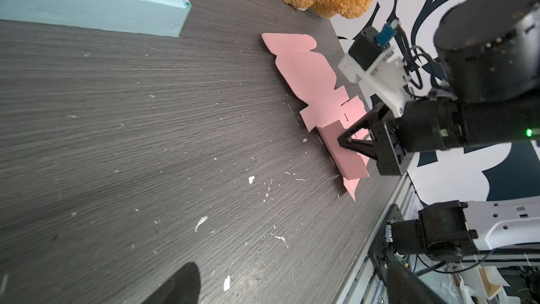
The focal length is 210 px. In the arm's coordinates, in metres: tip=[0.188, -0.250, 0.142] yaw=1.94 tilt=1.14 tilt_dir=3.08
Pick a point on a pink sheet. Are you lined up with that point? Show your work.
Pink sheet: at (331, 112)
Where the gripper would land if it went straight down: (187, 279)
Offset right in the image ≈ 0.224 m
Offset up in the image ≈ 0.288 m
Image right, in the arm's axes = (cos(yaw), sin(yaw)) = (cos(1.94), sin(1.94)) = (-0.361, 0.933)
Image up, in the arm's axes = (-sin(yaw), cos(yaw)) = (-0.933, -0.361)
Move = offset right × image right + offset up × image up = 0.224 × (-0.361, 0.933) + 0.288 × (-0.933, -0.361) = (-0.350, 0.105) m
New position = tip + move = (0.188, -0.250) + (-0.350, 0.105) = (-0.162, -0.145) m
Length of the move = √((-0.350)² + 0.105²) = 0.365 m
Lined up (within 0.02 m)? 0.365 ≥ 0.02, so no
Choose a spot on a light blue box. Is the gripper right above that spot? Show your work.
Light blue box: at (147, 7)
Where the gripper would land if it went straight down: (187, 279)
Offset right in the image ≈ -0.100 m
Offset up in the image ≈ 0.211 m
Image right, in the arm's axes = (cos(yaw), sin(yaw)) = (cos(1.94), sin(1.94)) = (-0.361, 0.933)
Image up, in the arm's axes = (-sin(yaw), cos(yaw)) = (-0.933, -0.361)
Move = offset right × image right + offset up × image up = -0.100 × (-0.361, 0.933) + 0.211 × (-0.933, -0.361) = (-0.161, -0.169) m
New position = tip + move = (0.188, -0.250) + (-0.161, -0.169) = (0.027, -0.419) m
Length of the move = √((-0.161)² + (-0.169)²) = 0.233 m
Lined up (within 0.02 m)? 0.233 ≥ 0.02, so no
